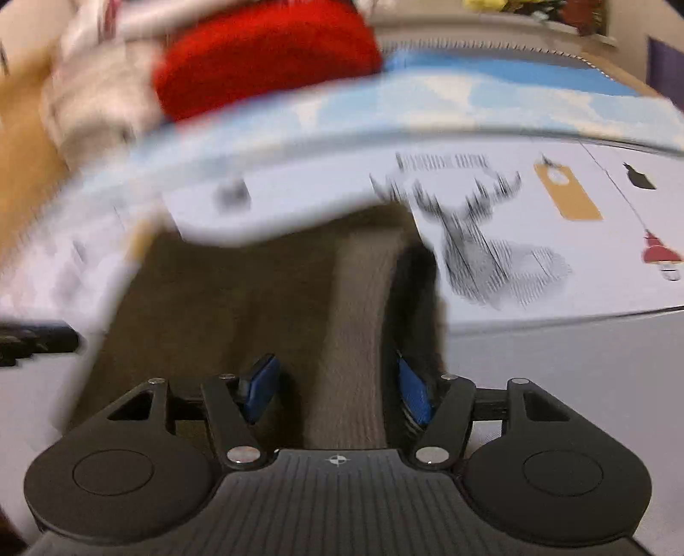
How big is the depth gap between the surface at column 599, row 365 and the surface at column 329, row 498? Reply in plain English.
Seen from the camera, the surface at column 599, row 365 lies further off than the surface at column 329, row 498 by about 5.3 inches.
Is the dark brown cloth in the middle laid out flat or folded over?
folded over
Give me the range from the camera to the surface at column 418, row 136. Reply in plain English.
From the look of it, the surface at column 418, row 136 is 16.9 inches from the camera.
Which is farther from the spot the photo was taken from, the spot at column 564, row 193 or the red cloth at column 265, row 60? Reply in plain English.
Given the spot at column 564, row 193 and the red cloth at column 265, row 60, the farther one from the lens is the red cloth.
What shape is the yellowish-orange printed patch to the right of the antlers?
It is roughly a rectangle, standing taller than it is wide.
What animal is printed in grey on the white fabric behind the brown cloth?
A deer with large antlers is printed on it.
